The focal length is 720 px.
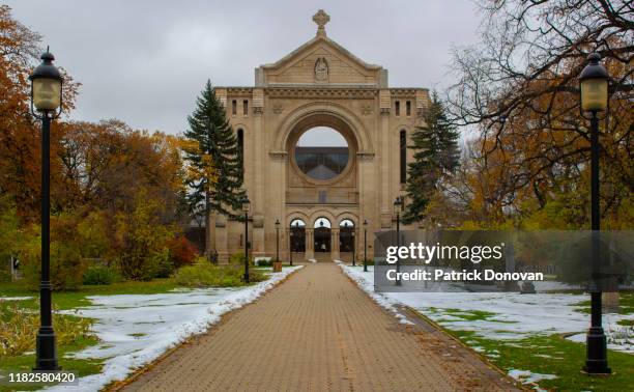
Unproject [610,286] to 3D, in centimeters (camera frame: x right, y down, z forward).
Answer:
(869, 268, 2117)

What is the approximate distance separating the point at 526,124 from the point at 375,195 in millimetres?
53644

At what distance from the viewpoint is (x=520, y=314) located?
61.8ft

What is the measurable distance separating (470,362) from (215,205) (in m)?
56.7

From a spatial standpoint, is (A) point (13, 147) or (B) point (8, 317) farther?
(A) point (13, 147)

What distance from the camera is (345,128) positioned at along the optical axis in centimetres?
7556

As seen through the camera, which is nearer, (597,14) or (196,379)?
(196,379)

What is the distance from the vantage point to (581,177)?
22.2 m

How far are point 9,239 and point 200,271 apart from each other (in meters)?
8.69

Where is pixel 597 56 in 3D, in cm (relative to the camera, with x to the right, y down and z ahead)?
(410, -204, 1048)

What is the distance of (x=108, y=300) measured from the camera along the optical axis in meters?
24.1

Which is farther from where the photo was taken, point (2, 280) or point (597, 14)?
point (2, 280)

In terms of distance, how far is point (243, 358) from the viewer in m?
11.6

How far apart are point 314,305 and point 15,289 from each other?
47.2 feet

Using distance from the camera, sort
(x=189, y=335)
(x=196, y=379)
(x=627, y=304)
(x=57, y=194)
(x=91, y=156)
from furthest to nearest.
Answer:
(x=91, y=156) → (x=57, y=194) → (x=627, y=304) → (x=189, y=335) → (x=196, y=379)

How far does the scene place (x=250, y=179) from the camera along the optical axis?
72.7 m

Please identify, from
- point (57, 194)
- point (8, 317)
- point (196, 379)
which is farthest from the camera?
point (57, 194)

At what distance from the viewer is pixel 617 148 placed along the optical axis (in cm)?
1766

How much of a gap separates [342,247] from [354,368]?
6593 cm

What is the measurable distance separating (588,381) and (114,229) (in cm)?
2858

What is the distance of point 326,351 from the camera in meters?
12.3

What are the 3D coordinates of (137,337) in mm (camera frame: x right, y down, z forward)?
(-3521, 2770, 14016)

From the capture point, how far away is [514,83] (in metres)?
18.0
